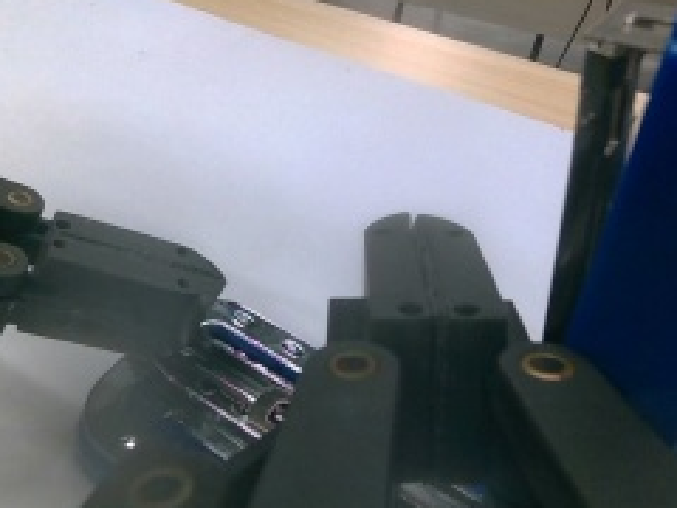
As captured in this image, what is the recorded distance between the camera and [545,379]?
0.213 feet

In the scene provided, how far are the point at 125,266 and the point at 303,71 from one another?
0.200m

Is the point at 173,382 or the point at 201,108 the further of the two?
the point at 201,108

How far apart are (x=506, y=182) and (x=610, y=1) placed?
3.708 feet

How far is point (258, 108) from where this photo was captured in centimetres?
28.3

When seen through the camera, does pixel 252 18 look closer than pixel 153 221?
No

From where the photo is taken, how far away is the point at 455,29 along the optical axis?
1401mm

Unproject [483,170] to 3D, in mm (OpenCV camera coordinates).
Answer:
(60, -34, 250)

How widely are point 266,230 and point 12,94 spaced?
6.28 inches

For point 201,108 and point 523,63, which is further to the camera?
point 523,63

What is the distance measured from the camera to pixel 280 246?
218 millimetres

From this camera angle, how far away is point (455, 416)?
0.076 meters

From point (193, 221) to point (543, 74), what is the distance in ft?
0.780

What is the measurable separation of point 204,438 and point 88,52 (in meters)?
0.259

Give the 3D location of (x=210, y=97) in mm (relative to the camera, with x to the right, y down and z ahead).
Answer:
(-60, -74, 290)

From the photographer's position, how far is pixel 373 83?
0.301 meters

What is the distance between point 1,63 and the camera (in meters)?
0.312

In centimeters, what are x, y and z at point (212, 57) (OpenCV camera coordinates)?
(-6.5, -10.3, 31.9)

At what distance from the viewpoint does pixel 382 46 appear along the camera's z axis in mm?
379

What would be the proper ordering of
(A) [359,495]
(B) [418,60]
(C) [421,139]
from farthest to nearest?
(B) [418,60] → (C) [421,139] → (A) [359,495]

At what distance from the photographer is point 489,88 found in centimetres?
34.4

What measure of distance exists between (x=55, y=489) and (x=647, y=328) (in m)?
0.145

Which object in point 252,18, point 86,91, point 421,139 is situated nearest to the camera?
point 421,139
